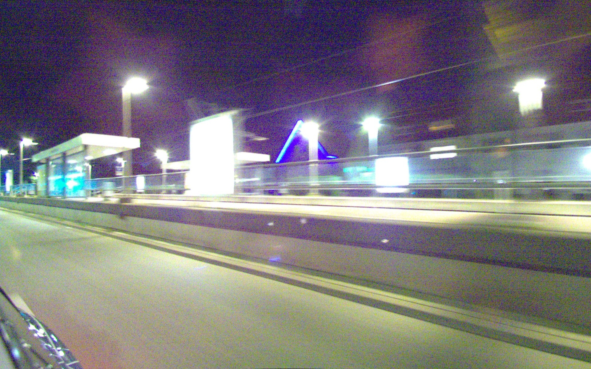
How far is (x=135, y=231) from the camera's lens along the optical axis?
382 inches

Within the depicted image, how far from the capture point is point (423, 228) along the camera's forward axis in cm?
382

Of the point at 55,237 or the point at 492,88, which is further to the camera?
the point at 55,237

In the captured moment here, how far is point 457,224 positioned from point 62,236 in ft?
38.9

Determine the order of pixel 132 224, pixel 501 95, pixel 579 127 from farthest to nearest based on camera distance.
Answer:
pixel 579 127
pixel 132 224
pixel 501 95

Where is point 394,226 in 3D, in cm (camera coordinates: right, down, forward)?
(137, 56, 407)

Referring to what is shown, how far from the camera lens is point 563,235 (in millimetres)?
2989

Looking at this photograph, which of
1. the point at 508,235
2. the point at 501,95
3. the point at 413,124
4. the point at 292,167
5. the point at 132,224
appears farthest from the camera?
the point at 413,124

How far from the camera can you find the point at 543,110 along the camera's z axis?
27999 millimetres

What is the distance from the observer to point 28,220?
53.9 feet

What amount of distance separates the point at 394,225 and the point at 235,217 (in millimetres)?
3328

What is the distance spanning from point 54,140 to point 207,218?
3514 inches

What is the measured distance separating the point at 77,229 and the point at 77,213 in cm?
241

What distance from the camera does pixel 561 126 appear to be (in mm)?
26003

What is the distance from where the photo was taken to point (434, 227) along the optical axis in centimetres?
373

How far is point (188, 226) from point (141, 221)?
270 cm

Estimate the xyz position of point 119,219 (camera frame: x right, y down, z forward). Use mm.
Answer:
(-5806, 1172, 10411)

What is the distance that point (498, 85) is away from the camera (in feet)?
12.0

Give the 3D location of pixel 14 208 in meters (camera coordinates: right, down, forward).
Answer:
(-21.51, 1.87, 23.88)

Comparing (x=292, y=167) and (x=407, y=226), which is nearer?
(x=407, y=226)

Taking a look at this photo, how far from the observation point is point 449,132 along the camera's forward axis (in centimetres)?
3185

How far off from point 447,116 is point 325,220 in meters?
33.4

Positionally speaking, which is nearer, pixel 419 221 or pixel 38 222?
pixel 419 221
